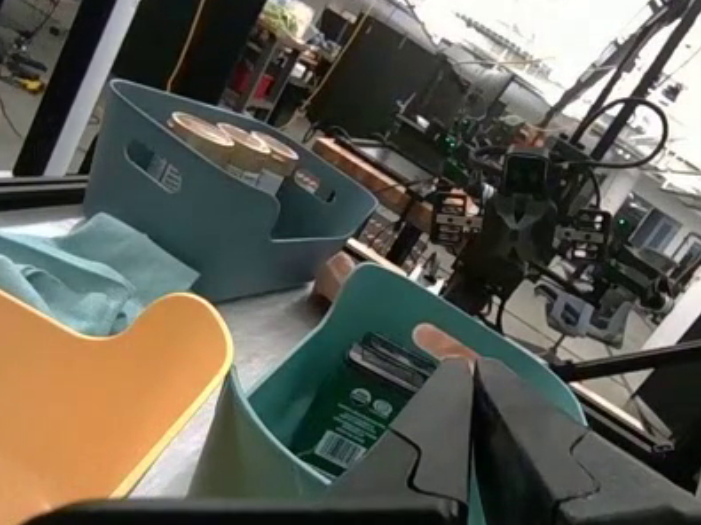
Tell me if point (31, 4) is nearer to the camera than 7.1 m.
yes
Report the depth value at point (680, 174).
4.42 m
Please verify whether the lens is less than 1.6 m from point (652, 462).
yes
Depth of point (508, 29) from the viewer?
4.59 m
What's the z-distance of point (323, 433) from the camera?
0.39 m
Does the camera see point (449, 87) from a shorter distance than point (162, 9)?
yes
